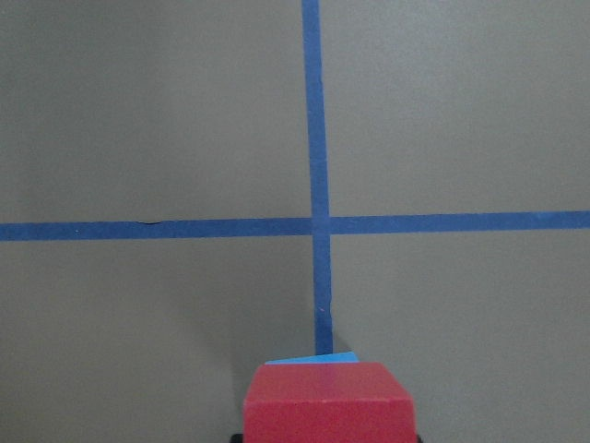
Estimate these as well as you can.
Tell me if pixel [142, 206] is beyond 50 centimetres from the camera. (Y/N) Answer: N
What's the spatial distance between pixel [437, 257] and pixel [142, 206]? Answer: 16.8 centimetres
Range to pixel [71, 359]? Answer: 23.6 centimetres
In terms of distance to the camera, which is greater: pixel [320, 389] or pixel [437, 257]? Answer: Pixel [437, 257]
Estimate the camera's range to pixel [215, 251]. Answer: 24.0 centimetres
Estimate the distance between the camera and pixel [485, 186]. Answer: 24.2 centimetres
Measure how far pixel [485, 186] and pixel [71, 359] are from each other. Answer: 25.1 centimetres
